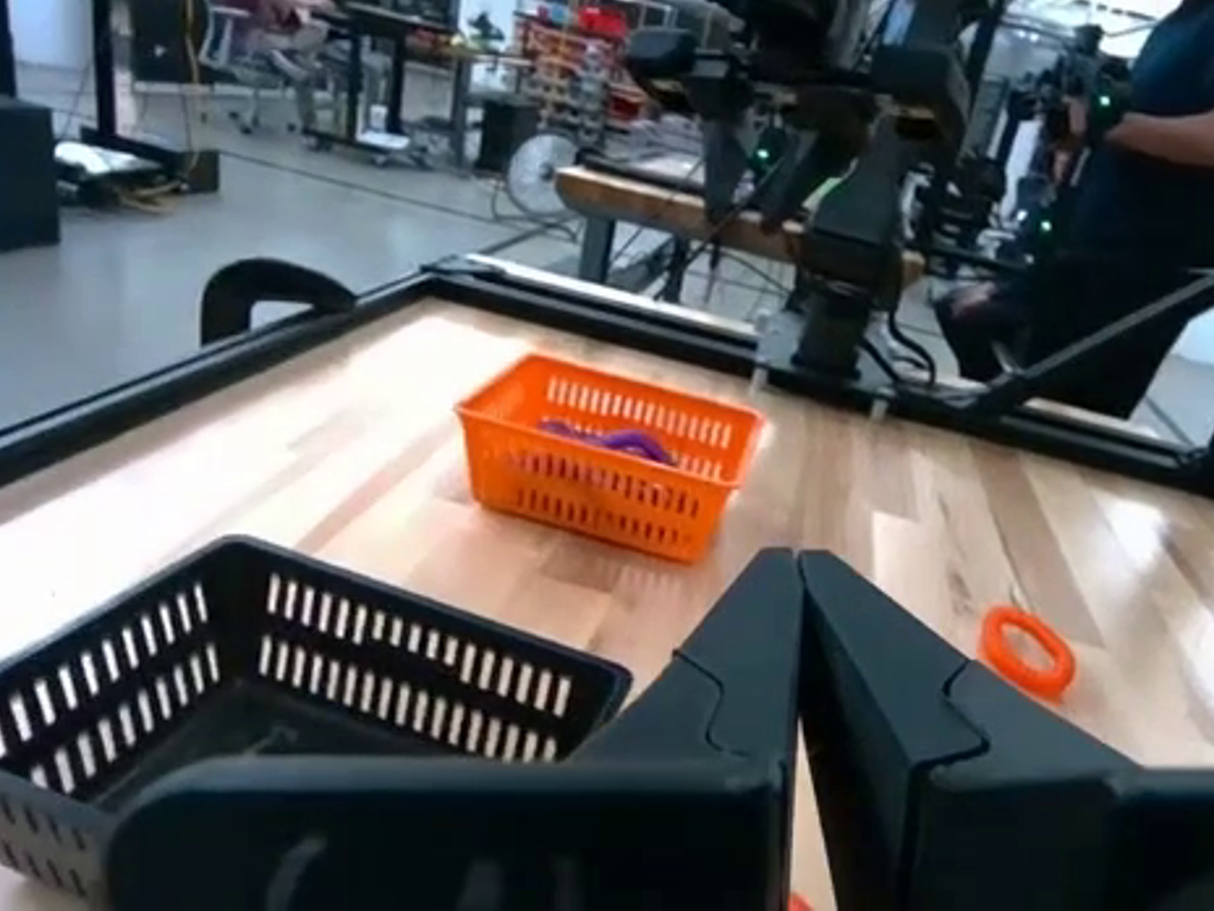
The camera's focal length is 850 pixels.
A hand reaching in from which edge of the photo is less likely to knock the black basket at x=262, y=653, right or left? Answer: right
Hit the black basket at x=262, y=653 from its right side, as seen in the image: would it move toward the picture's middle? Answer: no
